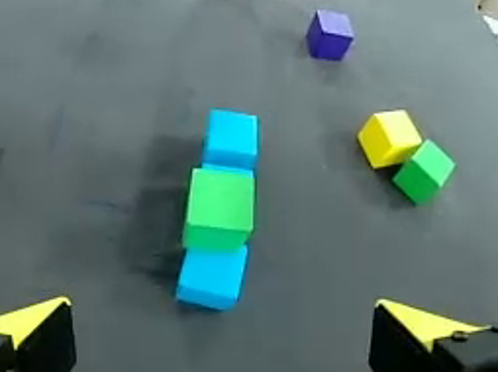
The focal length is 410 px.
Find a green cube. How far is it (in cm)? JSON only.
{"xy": [222, 196], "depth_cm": 19.3}
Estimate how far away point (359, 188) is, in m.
0.281
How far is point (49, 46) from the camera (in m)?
0.305
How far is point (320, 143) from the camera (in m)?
0.297
